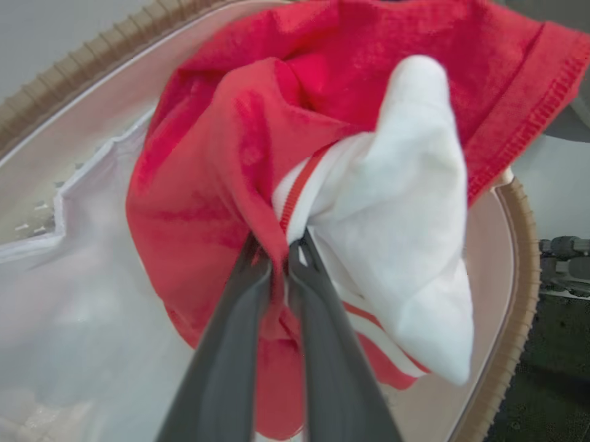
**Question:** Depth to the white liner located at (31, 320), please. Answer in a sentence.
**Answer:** Relative to the camera, the white liner located at (31, 320) sits at a depth of 5.5 inches.

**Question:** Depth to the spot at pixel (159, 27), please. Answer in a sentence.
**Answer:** Relative to the camera, the spot at pixel (159, 27) sits at a depth of 4.7 inches.

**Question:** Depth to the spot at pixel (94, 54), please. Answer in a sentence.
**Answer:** Relative to the camera, the spot at pixel (94, 54) sits at a depth of 4.1 inches.

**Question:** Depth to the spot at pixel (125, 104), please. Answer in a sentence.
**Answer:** Relative to the camera, the spot at pixel (125, 104) sits at a depth of 5.4 inches.

